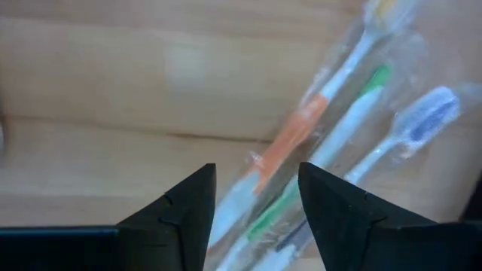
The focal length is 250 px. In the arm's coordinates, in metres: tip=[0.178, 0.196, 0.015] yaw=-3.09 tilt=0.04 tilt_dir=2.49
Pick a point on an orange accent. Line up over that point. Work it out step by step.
Orange accent: pixel (297, 130)
Going straight down, the gripper lands at: (257, 149)
Offset right in the picture: about 0.022 m
Offset up in the picture: about 0.011 m
Picture right, in the arm's axes = (cos(yaw), sin(yaw)) = (cos(-3.09), sin(-3.09)) = (-0.999, -0.052)
Picture up, in the arm's axes = (-sin(yaw), cos(yaw)) = (0.052, -0.999)
Move = offset right * picture right + offset up * picture up = 0.022 * (-0.999, -0.052) + 0.011 * (0.052, -0.999) = (-0.021, -0.012) m
Goal = tip + move = (0.178, 0.196) + (-0.021, -0.012) = (0.157, 0.184) m
Length of the move = sqrt((-0.021)^2 + (-0.012)^2) = 0.024 m
Lined up already (within 0.02 m)? 0.024 >= 0.02, so no
